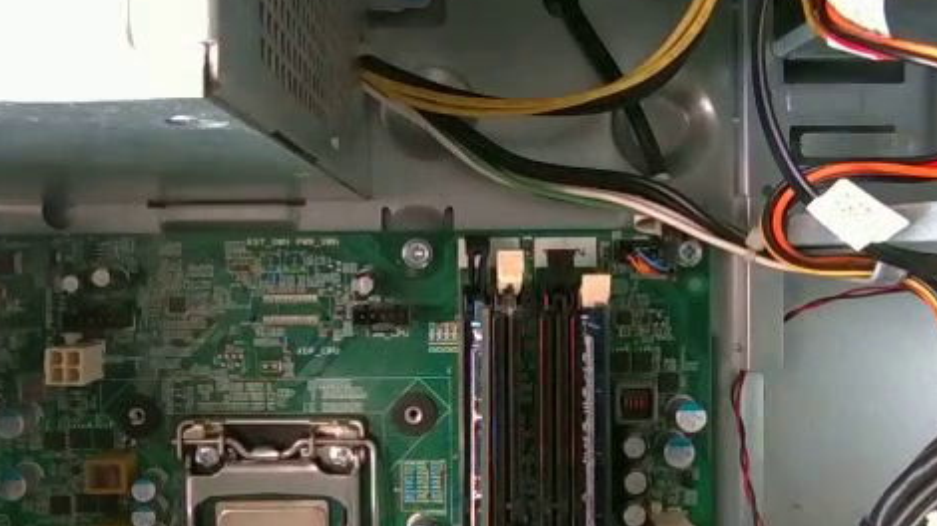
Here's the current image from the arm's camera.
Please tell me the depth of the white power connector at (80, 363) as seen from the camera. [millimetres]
202 mm
